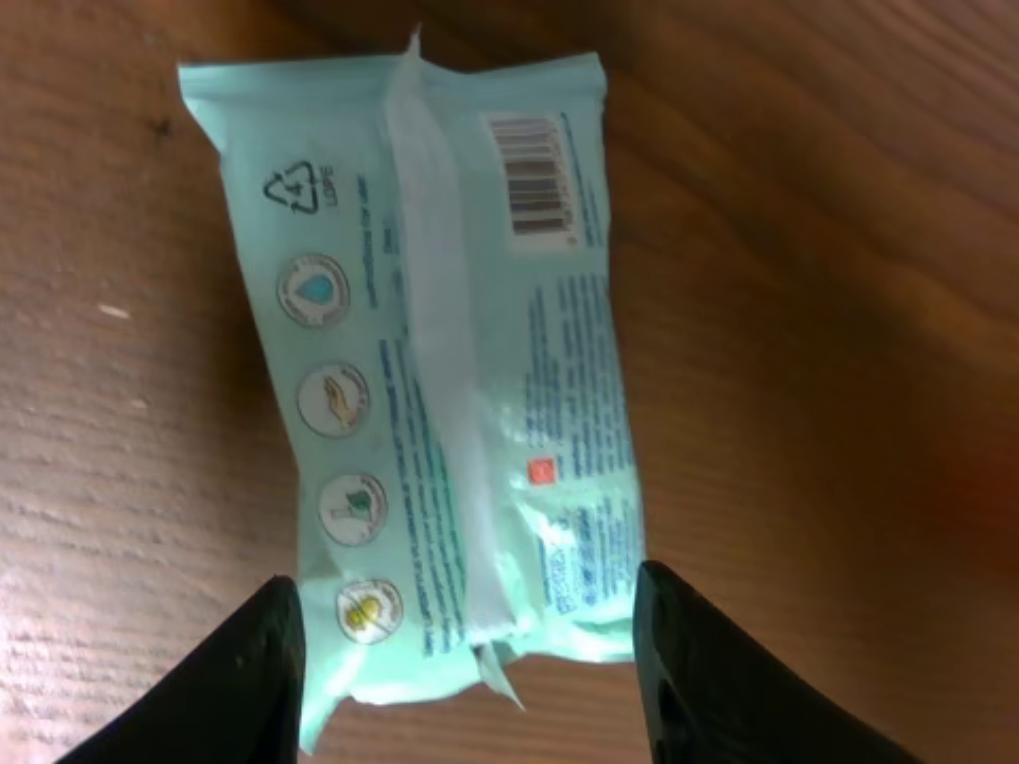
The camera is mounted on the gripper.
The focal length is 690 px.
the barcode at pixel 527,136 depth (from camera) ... 0.129 m.
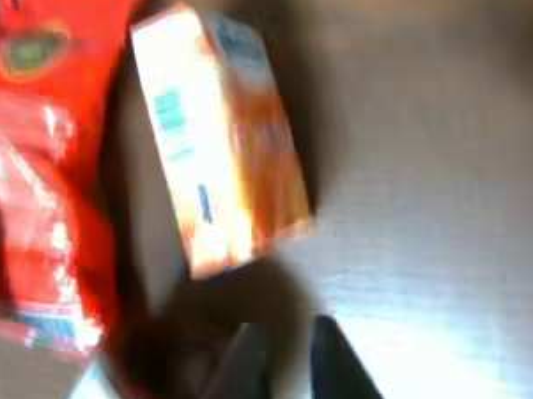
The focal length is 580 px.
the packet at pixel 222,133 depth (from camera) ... 0.164 m.
